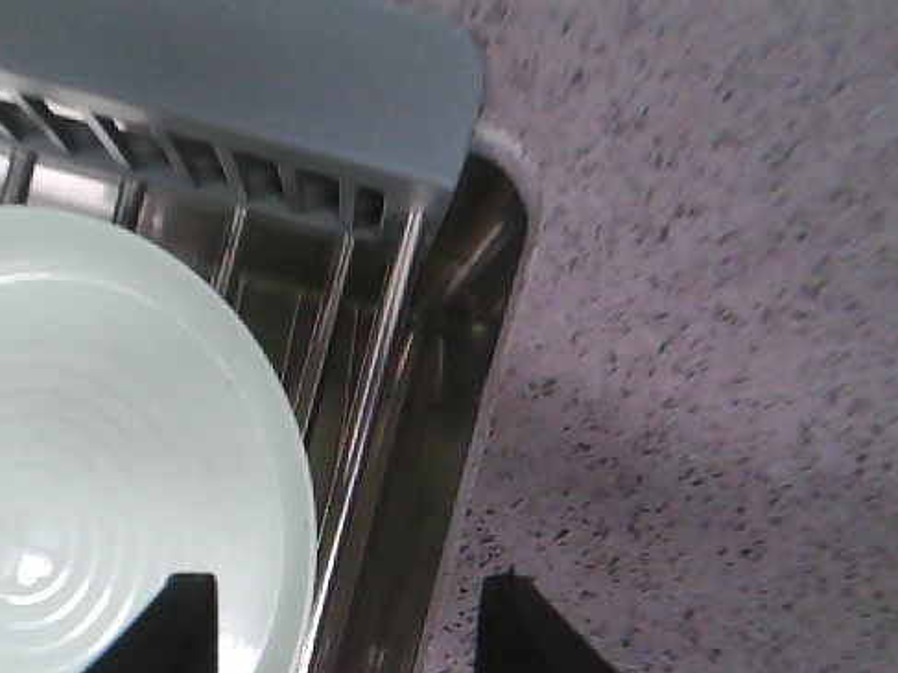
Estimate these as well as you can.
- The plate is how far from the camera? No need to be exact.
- Around 26 centimeters
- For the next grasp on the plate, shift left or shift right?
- Left
